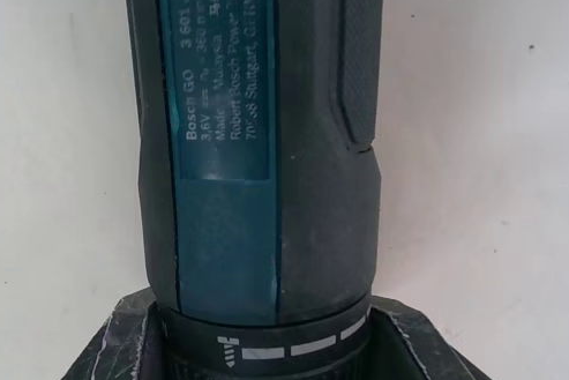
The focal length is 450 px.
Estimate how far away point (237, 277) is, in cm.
6.7
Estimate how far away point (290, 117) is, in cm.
6.2
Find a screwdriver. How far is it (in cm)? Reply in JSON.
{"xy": [255, 67], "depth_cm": 5.9}
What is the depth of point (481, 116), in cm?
8.7
